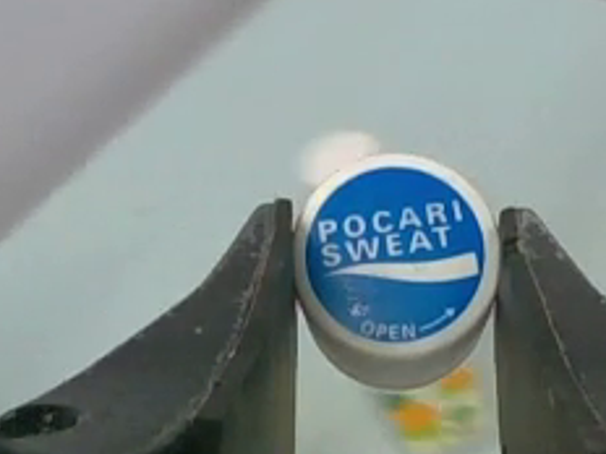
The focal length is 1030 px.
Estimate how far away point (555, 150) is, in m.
0.78
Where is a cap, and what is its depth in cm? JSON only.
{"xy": [395, 238], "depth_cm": 13.6}
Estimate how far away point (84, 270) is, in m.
0.82
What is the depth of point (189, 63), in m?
1.07
